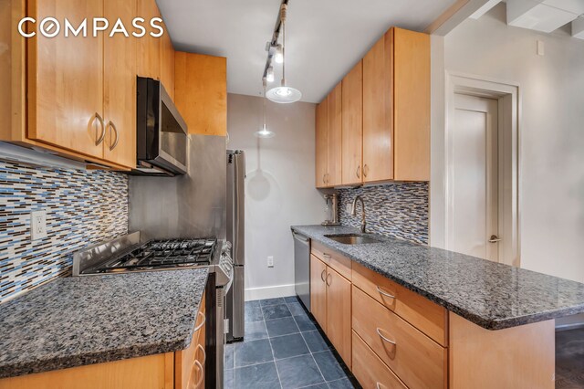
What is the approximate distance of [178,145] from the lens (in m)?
1.58

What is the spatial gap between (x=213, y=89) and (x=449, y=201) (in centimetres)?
210

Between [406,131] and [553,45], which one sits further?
[553,45]

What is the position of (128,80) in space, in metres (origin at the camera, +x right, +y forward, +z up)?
(-0.75, 1.07, 0.52)

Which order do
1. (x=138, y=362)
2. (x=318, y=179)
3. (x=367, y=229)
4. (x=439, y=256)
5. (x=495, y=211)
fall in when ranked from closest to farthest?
(x=138, y=362), (x=439, y=256), (x=495, y=211), (x=367, y=229), (x=318, y=179)

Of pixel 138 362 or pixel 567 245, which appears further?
pixel 567 245

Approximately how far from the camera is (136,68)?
1.16m

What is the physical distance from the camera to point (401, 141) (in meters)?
1.60

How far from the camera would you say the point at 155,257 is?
4.44 ft

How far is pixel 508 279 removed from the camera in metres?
1.02

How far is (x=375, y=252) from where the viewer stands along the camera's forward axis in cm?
150

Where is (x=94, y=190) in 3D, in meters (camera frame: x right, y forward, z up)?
(-1.13, 1.33, 0.02)

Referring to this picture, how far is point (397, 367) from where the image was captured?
3.65 feet

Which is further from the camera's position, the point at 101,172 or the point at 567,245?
the point at 567,245

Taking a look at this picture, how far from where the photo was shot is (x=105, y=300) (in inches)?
33.1

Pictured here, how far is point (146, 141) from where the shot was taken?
1.14m

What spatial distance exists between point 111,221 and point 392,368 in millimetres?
1840

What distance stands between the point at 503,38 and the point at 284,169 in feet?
7.51

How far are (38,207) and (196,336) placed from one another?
0.84 metres

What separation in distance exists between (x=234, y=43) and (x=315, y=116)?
1.47m

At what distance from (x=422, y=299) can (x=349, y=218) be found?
188 centimetres

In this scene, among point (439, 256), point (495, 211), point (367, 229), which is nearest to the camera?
point (439, 256)

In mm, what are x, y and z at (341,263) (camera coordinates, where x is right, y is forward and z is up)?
(360, 1692, -499)
